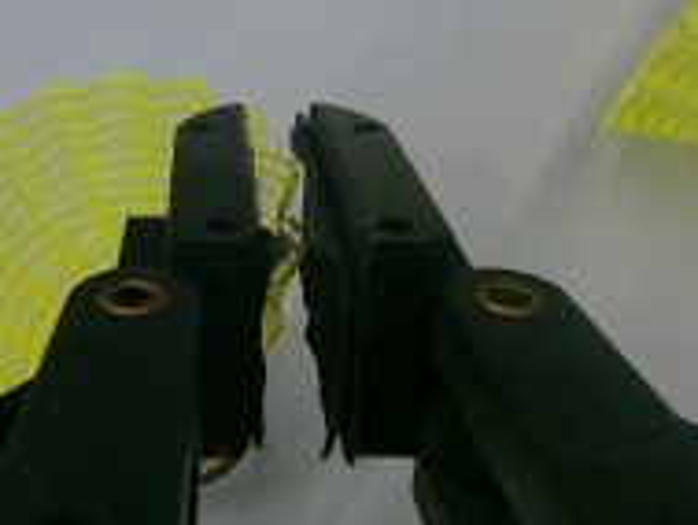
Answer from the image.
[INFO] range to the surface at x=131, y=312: 7 centimeters.
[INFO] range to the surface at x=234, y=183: 10 centimeters.
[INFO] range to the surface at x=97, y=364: 7 centimeters.
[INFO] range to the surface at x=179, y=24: 21 centimeters.
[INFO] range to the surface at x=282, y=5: 21 centimeters.
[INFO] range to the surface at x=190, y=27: 21 centimeters.
